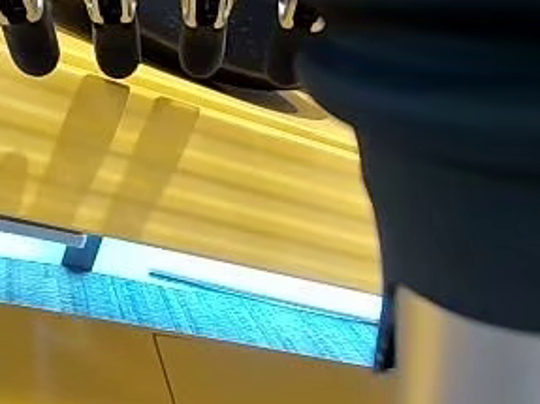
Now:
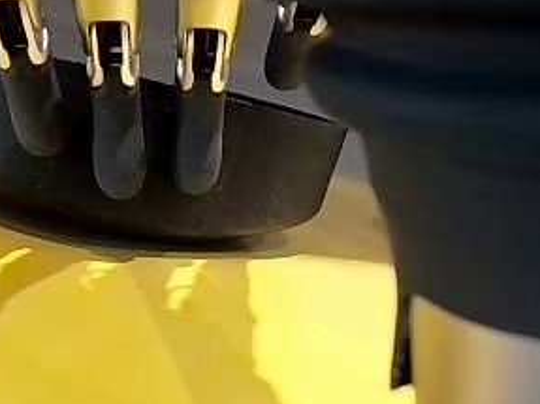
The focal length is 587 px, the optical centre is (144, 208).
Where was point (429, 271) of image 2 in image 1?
on the gripper
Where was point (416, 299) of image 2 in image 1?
on the gripper
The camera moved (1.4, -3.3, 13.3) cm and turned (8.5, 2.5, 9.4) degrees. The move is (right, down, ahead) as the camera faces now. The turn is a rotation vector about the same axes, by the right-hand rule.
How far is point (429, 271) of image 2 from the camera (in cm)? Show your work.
Same point in image 1: it moves with the camera, so can't triangulate
Depth ≈ 6.5 cm
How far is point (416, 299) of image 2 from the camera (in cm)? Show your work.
Same point in image 1: it moves with the camera, so can't triangulate
Depth ≈ 6.8 cm
